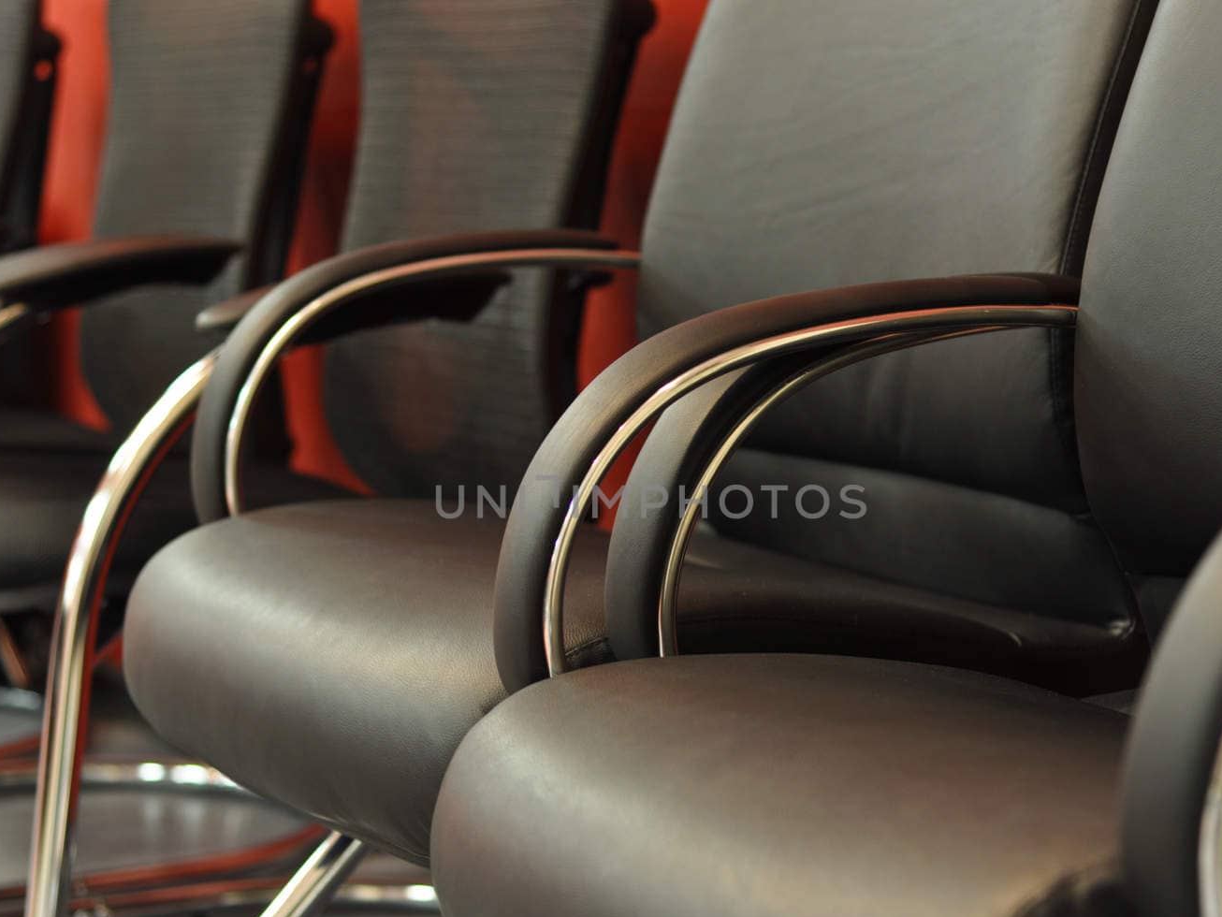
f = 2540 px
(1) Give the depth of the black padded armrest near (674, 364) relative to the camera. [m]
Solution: 1.27 metres
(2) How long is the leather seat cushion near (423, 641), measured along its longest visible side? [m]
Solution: 0.53 metres
